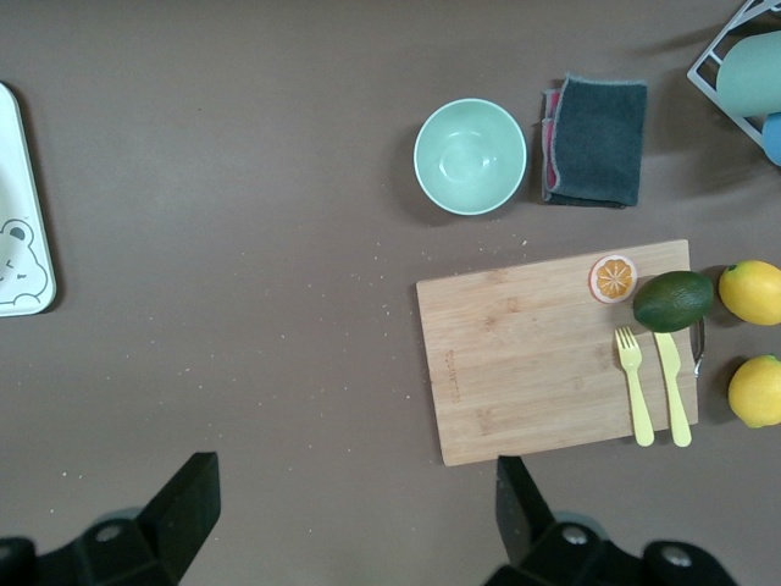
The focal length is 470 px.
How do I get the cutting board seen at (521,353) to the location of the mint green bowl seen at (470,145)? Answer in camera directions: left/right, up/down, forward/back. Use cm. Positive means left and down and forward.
(+6.8, -23.8, -4.0)
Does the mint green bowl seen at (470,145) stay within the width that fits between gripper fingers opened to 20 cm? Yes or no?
Yes
